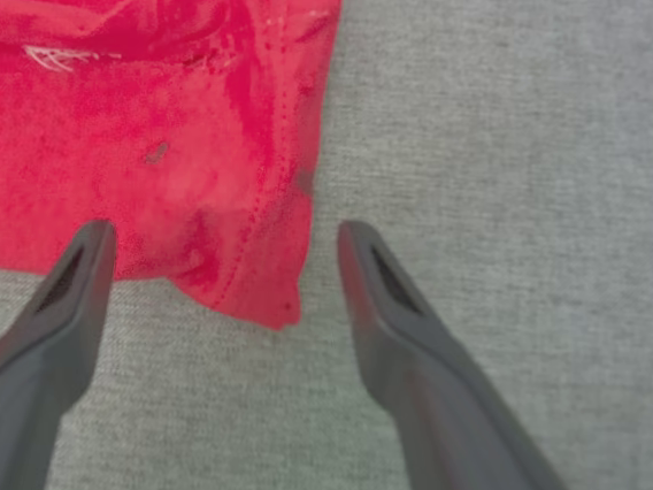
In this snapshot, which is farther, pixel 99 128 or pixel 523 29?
pixel 523 29

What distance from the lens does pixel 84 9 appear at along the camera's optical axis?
5.09 inches

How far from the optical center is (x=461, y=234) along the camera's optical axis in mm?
154

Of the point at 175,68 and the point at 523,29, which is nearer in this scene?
the point at 175,68

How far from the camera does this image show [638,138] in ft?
0.544

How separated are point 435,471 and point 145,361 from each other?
0.087m

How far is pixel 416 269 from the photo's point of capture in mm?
152

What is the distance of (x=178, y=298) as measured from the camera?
140mm

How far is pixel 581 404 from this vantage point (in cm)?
15.5

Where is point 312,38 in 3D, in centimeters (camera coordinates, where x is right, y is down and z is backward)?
(-0.4, -5.1, -13.5)

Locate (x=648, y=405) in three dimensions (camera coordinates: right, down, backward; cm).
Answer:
(7.9, 4.0, -15.8)

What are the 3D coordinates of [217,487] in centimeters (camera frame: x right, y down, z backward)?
(-2.7, 6.0, -13.9)

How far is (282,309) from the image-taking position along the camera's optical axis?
0.453ft

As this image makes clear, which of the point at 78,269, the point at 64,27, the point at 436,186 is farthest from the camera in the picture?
the point at 436,186

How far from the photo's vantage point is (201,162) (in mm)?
133

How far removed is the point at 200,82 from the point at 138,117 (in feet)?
0.061

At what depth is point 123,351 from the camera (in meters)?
0.137

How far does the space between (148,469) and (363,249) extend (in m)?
0.084

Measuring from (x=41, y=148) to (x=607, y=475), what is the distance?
0.540 feet

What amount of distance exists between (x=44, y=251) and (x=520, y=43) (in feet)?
0.464

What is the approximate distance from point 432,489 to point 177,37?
0.115m

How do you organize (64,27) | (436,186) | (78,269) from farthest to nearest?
(436,186)
(64,27)
(78,269)
